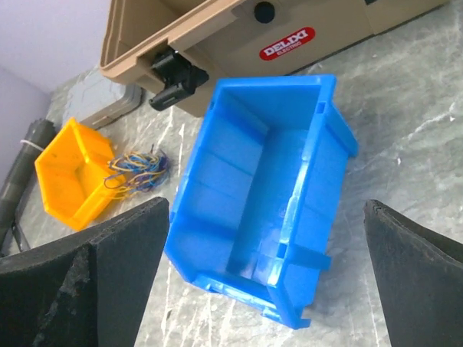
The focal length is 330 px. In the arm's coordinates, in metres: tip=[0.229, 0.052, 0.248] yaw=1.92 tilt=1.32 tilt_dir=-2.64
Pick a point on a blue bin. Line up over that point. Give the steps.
Blue bin: pixel (251, 216)
Going straight down, the gripper lands at: (389, 261)
Error right in the image ~ -0.170 m
Error up in the image ~ 0.067 m
Image right, in the arm's axes = (cos(yaw), sin(yaw)) = (cos(1.92), sin(1.92)) = (-0.342, 0.940)
Image up, in the arm's axes = (-sin(yaw), cos(yaw)) = (-0.940, -0.342)
Move = error right * image right + error up * image up = -0.170 * (-0.342, 0.940) + 0.067 * (-0.940, -0.342) = (-0.005, -0.183) m
Target = tip + move = (0.229, 0.052) + (-0.005, -0.183) = (0.224, -0.131) m
Distance to move = sqrt((-0.005)**2 + (-0.183)**2) = 0.183 m
Lined up before moving (within 0.02 m)? 0.183 >= 0.02, so no
